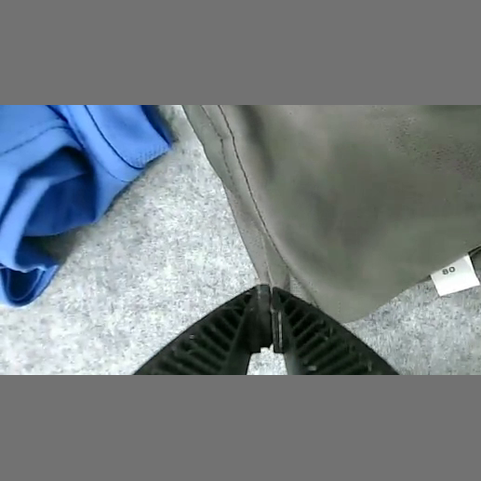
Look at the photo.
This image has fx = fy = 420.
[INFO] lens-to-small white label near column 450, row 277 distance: 17.1 cm.
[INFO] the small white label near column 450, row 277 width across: 1.7 cm.
